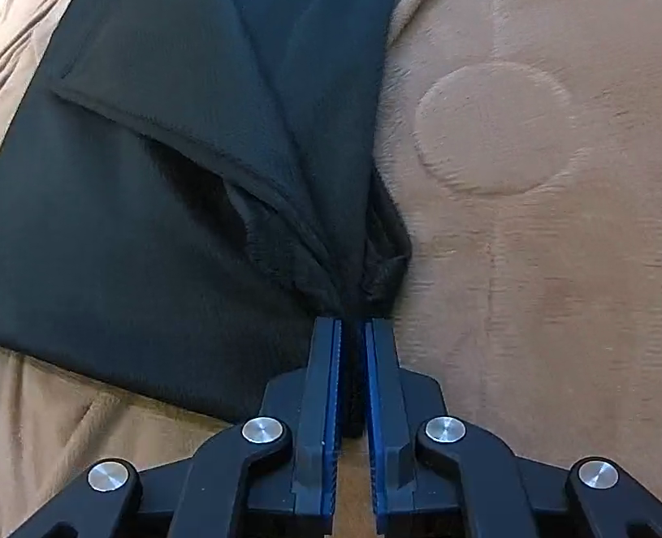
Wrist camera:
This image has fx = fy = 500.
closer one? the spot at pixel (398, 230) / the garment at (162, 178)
The spot at pixel (398, 230)
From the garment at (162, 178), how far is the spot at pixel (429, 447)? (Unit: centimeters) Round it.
16 centimeters
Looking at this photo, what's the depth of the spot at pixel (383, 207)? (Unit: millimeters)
167 millimeters
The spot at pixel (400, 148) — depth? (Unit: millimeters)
178 millimeters
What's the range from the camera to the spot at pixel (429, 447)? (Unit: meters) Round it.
0.08 meters
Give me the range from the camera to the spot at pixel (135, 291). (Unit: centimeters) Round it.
19 centimeters
